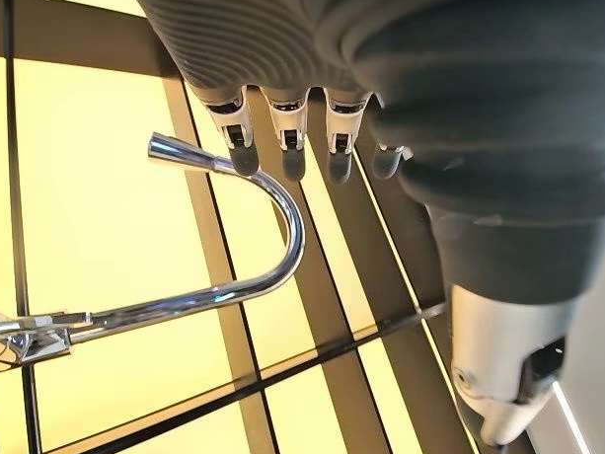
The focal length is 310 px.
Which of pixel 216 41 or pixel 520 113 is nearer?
pixel 520 113

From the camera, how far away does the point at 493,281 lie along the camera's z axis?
6.4cm

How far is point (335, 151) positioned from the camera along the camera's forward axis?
172 millimetres

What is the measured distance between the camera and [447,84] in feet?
0.172

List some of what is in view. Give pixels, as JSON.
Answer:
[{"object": "chrome tap", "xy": [236, 285]}]

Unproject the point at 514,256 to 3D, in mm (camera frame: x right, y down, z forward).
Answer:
(42, 6, 59)

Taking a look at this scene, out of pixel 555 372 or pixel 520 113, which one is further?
pixel 555 372

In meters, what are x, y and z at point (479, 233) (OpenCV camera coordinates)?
(0.036, 0.001, 0.062)

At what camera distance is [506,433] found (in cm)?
8.2

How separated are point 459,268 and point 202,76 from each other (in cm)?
8.5

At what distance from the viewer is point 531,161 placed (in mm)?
52

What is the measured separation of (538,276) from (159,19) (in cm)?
9.8

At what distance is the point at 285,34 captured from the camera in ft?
0.226

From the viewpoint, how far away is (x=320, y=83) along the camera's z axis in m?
0.088

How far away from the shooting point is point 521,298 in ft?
0.204

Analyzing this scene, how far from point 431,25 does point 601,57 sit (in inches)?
1.02

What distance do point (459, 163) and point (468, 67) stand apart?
1.6 cm
